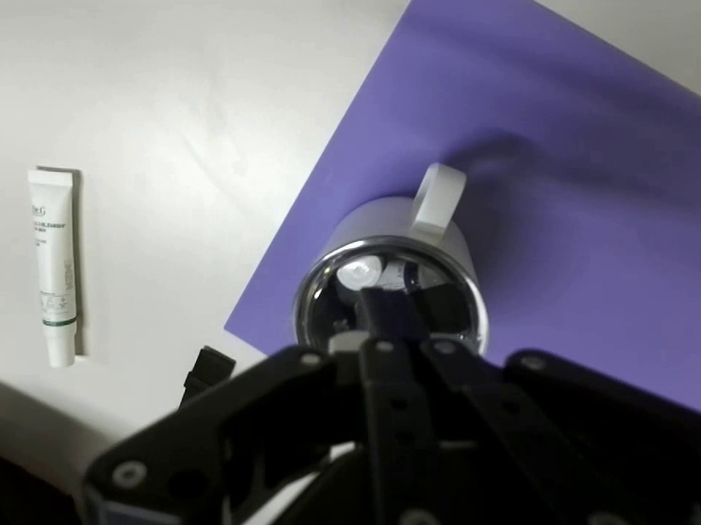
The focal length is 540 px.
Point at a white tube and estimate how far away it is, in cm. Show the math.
Pixel: (50, 183)
Edges: (50, 171), (57, 367)
Apparent size = √((57 − 50)² + (367 − 171)²) = 196 px
Physical size ≈ 14.3 cm
Depth = focal length × physical size / apparent size = 540 × 14.3 / 196 = 39.4 cm
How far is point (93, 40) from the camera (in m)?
0.33
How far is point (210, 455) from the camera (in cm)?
9.1
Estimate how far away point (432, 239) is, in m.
0.23
